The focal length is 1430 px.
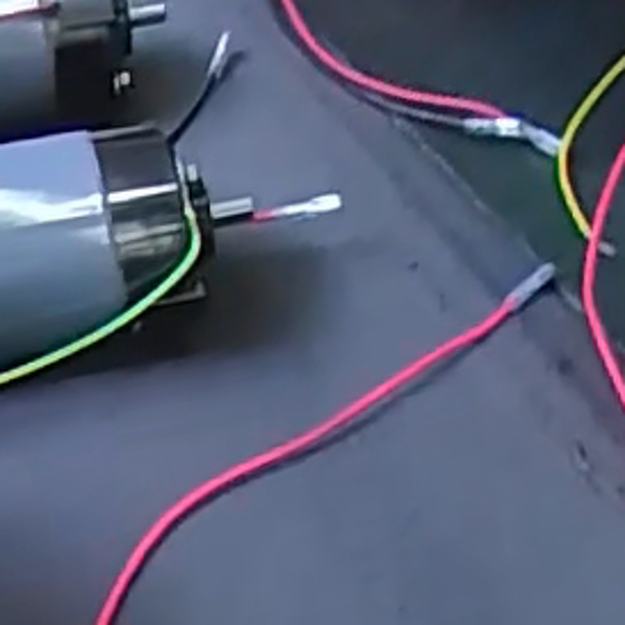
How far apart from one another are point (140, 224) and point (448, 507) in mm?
138

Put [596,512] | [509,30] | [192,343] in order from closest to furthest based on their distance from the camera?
[596,512] → [192,343] → [509,30]

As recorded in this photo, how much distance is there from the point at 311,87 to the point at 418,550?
26.3 centimetres

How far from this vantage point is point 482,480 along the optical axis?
1.530 ft

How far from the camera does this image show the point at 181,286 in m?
0.479

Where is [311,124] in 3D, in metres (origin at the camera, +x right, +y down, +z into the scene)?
(0.000, -0.080, 0.608)

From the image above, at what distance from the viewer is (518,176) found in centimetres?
58.8

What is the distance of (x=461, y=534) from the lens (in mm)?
448

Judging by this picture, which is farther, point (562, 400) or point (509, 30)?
point (509, 30)

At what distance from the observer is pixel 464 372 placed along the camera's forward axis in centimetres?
50.2

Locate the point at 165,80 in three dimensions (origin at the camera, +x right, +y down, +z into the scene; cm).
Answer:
(-6.5, -10.3, 62.6)

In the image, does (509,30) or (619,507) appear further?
(509,30)

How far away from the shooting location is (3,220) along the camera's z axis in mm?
475

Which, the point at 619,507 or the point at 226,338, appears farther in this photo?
the point at 226,338

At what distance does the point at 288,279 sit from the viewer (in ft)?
1.777

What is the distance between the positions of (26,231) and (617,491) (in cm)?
20.9

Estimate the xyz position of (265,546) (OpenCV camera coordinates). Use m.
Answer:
(-0.015, 0.072, 0.443)

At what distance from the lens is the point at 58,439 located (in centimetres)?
48.1

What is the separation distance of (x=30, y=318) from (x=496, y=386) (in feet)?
0.527

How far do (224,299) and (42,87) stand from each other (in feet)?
0.466

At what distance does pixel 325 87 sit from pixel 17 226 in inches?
8.10

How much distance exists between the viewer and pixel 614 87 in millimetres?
608

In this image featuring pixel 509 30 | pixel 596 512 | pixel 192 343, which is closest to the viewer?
pixel 596 512
